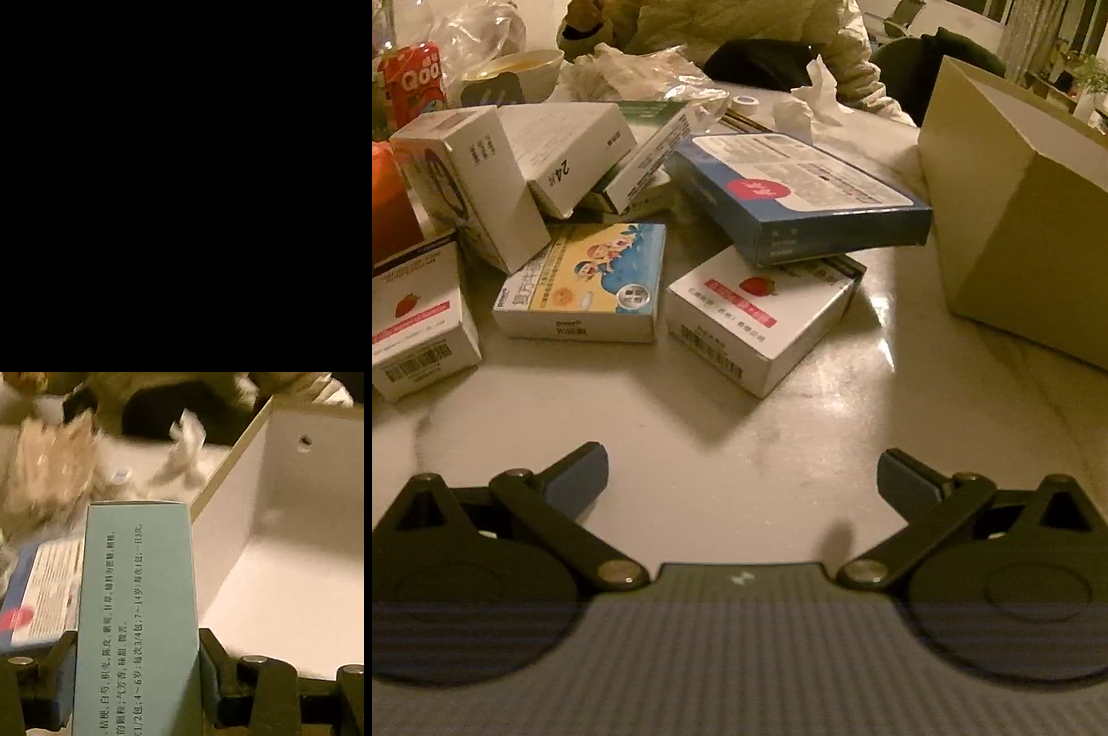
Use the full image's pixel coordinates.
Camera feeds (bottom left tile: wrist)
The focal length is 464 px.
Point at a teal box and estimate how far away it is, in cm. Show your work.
Pixel: (136, 629)
Endpoints: (77, 634), (197, 634)
Size in the image = 197 - 77 = 120 px
Real size: about 3.2 cm
Depth = focal length * real size / size in the image = 464 * 3.2 / 120 = 12.4 cm
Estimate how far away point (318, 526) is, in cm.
45.0
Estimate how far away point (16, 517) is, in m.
0.527
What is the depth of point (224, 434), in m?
0.643
